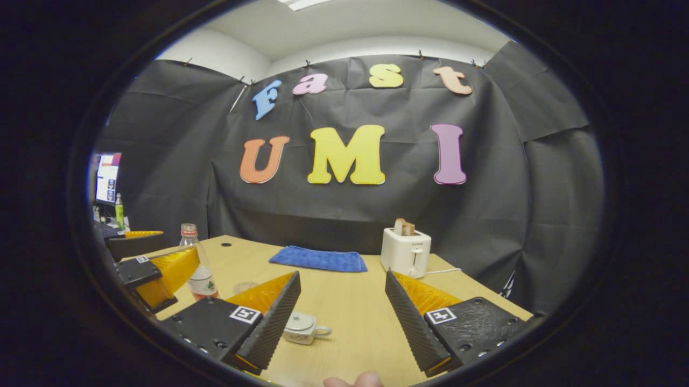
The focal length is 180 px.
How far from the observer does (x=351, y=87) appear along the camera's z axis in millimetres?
805

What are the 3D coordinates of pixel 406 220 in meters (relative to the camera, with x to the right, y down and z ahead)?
(0.277, 0.046, 0.731)

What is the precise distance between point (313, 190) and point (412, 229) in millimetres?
496

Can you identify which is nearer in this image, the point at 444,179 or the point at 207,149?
the point at 444,179

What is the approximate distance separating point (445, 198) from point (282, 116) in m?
1.07

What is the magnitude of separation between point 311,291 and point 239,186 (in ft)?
2.91

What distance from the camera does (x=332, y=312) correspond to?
341mm

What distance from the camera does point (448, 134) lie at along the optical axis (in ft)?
2.07

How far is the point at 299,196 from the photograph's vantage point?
0.86m

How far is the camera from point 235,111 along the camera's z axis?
1075mm

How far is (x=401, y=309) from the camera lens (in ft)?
0.31

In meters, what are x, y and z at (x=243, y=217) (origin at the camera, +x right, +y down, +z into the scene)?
(-0.609, 0.047, 0.968)

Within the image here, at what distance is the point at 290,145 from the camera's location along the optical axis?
89.4 cm

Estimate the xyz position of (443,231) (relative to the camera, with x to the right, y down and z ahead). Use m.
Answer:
(0.459, 0.109, 0.705)

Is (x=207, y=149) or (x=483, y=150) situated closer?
(x=483, y=150)

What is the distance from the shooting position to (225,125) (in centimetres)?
106.7

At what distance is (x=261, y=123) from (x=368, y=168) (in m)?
0.85

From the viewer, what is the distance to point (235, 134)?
104.5cm

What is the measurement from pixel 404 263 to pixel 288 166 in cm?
76.2

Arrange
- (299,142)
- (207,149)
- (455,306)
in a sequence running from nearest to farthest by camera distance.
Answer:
(455,306), (299,142), (207,149)

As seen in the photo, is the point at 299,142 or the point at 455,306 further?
the point at 299,142

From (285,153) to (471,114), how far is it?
103.9 cm

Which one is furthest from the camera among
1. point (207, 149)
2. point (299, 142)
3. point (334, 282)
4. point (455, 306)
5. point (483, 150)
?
point (207, 149)
